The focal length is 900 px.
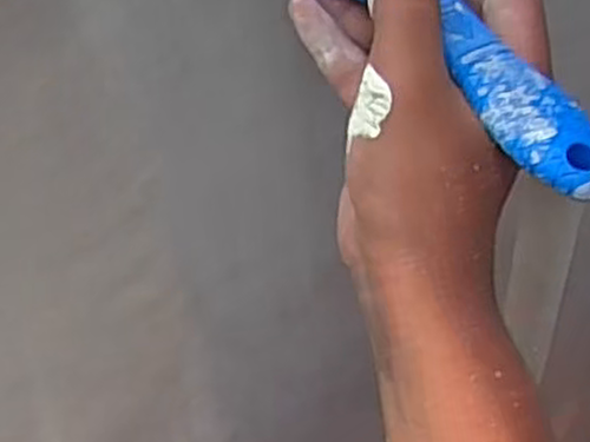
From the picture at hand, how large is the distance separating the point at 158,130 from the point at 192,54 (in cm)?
4.1

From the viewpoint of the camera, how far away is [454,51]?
0.309 meters

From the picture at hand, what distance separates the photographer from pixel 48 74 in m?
0.375

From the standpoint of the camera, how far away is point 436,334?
0.299 meters

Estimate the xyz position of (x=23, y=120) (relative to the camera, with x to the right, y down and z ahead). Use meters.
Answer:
(-0.115, -0.043, 0.381)

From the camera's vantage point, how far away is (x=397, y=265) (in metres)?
0.299

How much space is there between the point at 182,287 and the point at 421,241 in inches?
9.74

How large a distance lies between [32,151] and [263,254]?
0.617 ft

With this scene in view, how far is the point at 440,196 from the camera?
0.291 m

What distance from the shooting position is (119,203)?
445 millimetres

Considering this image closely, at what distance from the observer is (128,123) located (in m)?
0.420

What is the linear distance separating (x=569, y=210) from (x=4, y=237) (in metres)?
0.632

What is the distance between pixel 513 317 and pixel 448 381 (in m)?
0.709

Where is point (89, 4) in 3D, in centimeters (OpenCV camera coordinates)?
(-8.6, -9.1, 36.9)

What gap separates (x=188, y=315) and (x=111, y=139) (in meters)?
0.149

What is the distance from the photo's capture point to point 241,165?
489mm

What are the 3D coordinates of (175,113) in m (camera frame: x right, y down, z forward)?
(-0.058, -0.053, 0.435)

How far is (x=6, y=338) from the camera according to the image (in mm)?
451
